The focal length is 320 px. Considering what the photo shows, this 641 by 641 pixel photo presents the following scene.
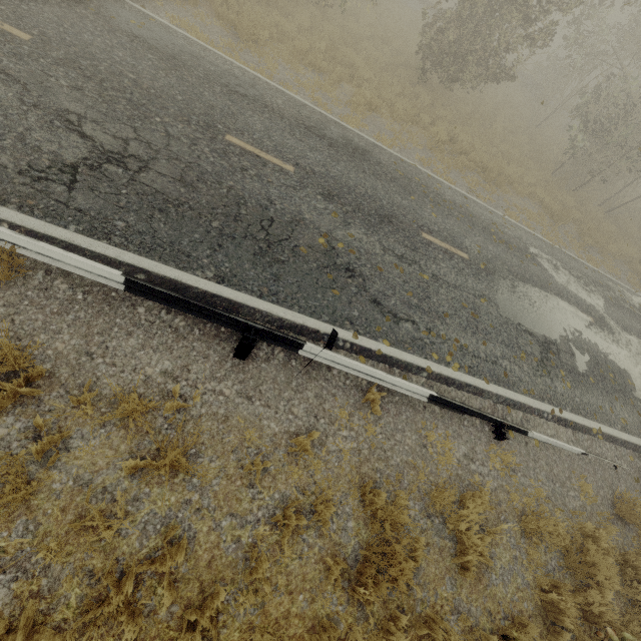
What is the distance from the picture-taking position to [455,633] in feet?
13.4

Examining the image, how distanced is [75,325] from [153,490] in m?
2.21

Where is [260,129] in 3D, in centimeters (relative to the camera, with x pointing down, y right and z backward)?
(-434, -135, -729)

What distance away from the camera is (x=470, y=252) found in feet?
28.3

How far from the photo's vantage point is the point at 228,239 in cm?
538

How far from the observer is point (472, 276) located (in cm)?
805

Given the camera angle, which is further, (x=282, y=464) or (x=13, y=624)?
(x=282, y=464)

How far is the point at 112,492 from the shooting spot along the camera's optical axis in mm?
3338

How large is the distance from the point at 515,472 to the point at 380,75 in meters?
15.3

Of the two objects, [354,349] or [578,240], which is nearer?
[354,349]

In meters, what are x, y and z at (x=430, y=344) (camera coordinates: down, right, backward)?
(0.46, 2.15, -6.29)

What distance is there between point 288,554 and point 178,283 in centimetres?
377

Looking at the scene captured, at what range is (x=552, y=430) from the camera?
6809 millimetres

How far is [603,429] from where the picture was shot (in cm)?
744

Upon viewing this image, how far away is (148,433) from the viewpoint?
12.2 feet

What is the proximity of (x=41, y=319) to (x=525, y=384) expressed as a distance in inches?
335

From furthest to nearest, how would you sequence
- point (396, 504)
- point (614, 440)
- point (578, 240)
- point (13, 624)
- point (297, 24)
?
1. point (578, 240)
2. point (297, 24)
3. point (614, 440)
4. point (396, 504)
5. point (13, 624)

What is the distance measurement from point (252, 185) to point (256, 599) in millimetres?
6296

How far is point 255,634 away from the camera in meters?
3.27

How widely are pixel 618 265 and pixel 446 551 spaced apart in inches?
658

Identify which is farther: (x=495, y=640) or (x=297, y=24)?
(x=297, y=24)

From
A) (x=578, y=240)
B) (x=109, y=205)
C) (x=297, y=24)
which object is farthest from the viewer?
(x=578, y=240)
